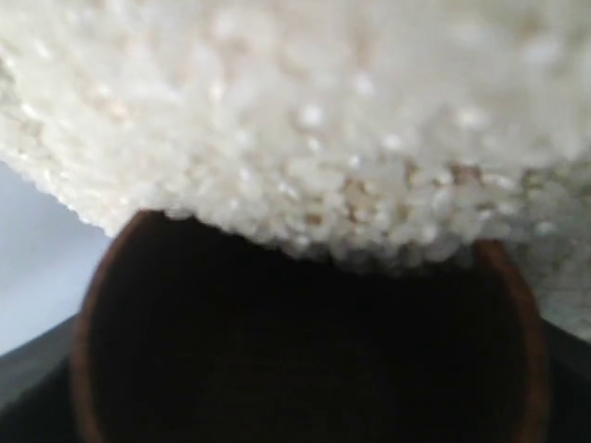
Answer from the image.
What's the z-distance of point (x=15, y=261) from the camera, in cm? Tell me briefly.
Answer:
Point (x=15, y=261) has a depth from the camera of 51.8 cm.
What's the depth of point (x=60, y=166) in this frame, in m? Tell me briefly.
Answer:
In camera coordinates, point (x=60, y=166) has a depth of 0.106 m.
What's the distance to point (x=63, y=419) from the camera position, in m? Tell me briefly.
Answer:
Looking through the camera, point (x=63, y=419) is about 0.071 m away.
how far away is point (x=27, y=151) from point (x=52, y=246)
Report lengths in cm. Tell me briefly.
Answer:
The estimated distance from point (x=27, y=151) to point (x=52, y=246) is 48.3 cm.
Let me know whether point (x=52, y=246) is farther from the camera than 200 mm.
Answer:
yes
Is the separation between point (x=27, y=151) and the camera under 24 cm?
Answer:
yes
